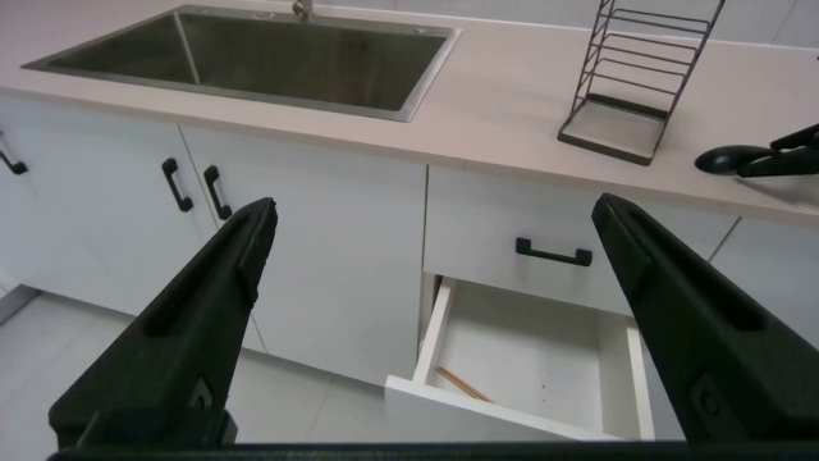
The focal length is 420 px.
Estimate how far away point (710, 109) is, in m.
0.64
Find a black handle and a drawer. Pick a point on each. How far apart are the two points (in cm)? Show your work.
Black handle: pixel (581, 260), depth ≈ 57.2 cm
Drawer: pixel (547, 354), depth ≈ 78.3 cm
Offset across the image ≈ 18.9 cm
Depth offset = 78.3 - 57.2 = 21.1 cm
Straight-line distance = sqrt(offset across the image^2 + depth offset^2) = sqrt(18.9^2 + 21.1^2) = 28.3 cm
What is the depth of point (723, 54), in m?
0.83
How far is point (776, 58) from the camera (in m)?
0.83
